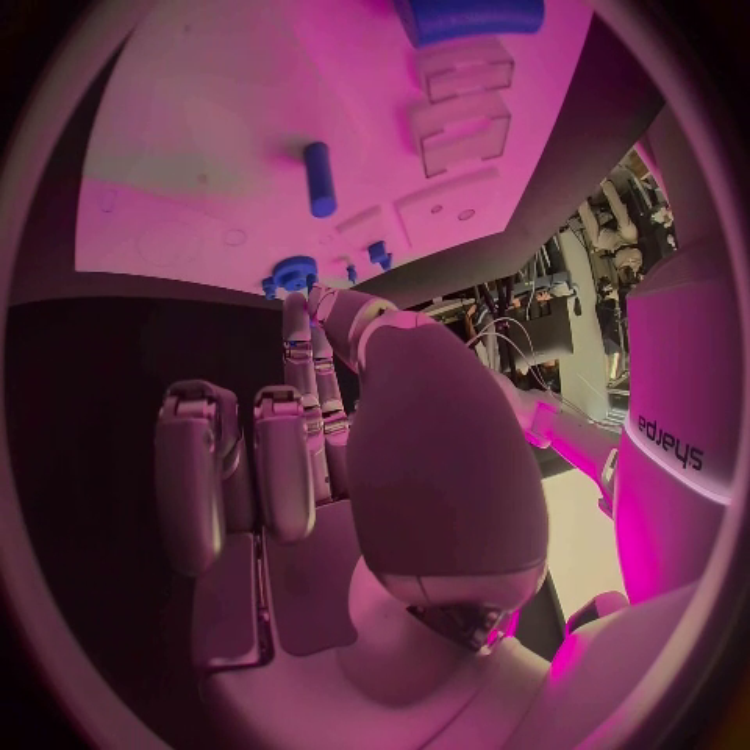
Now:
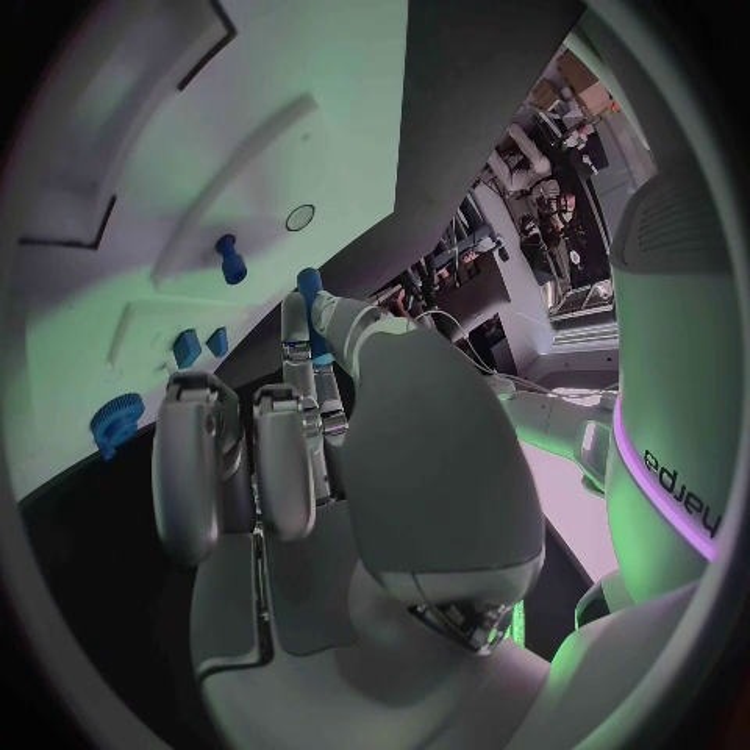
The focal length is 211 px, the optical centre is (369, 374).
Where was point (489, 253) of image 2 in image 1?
[563, 300]
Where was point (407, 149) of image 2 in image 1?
[522, 199]
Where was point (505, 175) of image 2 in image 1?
[593, 230]
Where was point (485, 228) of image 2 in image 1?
[563, 274]
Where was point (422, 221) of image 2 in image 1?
[516, 244]
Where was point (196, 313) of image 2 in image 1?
[393, 234]
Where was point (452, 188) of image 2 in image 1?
[544, 227]
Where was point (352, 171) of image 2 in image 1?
[494, 202]
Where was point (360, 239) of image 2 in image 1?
[477, 240]
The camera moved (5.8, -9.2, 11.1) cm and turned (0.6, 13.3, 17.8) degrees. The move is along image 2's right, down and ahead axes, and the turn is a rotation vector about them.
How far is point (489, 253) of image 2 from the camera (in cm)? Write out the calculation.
Same point in image 1: (563, 300)
Lens distortion: too large to triangulate
Depth by eye ~ 123.3 cm
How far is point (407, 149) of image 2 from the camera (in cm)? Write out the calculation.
Same point in image 1: (522, 199)
Lens distortion: too large to triangulate
Depth by eye ~ 12.7 cm
